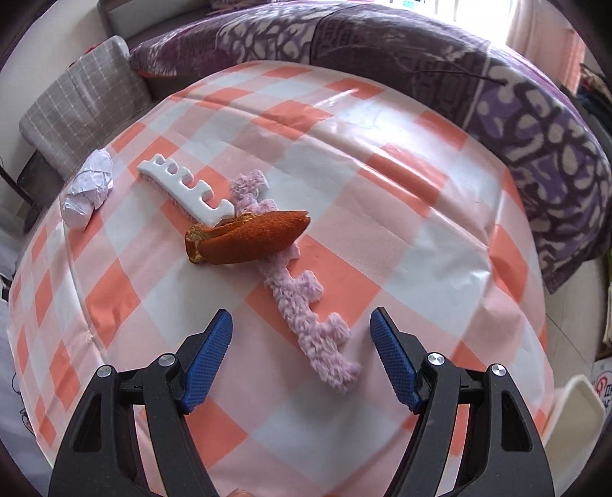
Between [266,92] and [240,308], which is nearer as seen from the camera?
[240,308]

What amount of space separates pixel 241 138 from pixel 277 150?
0.042 meters

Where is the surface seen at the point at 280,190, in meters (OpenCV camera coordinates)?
(-0.015, -0.044, 0.160)

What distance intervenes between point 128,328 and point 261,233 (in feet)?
0.395

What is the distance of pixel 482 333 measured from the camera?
103mm

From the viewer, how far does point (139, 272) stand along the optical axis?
14.6 cm

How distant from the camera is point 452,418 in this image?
44 mm

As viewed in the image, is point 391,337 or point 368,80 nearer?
point 391,337

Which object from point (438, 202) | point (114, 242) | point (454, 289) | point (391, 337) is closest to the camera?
point (391, 337)

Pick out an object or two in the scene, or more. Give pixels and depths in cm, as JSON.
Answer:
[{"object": "pink strip", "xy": [306, 317], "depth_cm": 11.5}]

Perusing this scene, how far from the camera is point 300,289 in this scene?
4.82 inches

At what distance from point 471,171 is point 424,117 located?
0.084 m

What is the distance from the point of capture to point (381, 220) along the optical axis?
0.463 feet

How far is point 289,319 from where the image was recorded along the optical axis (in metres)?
0.115

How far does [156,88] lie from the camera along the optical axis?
2.567 ft

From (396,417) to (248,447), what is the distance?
81 millimetres

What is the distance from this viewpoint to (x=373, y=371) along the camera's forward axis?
4.21 inches

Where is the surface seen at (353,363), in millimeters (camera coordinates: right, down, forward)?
(27, 57, 111)
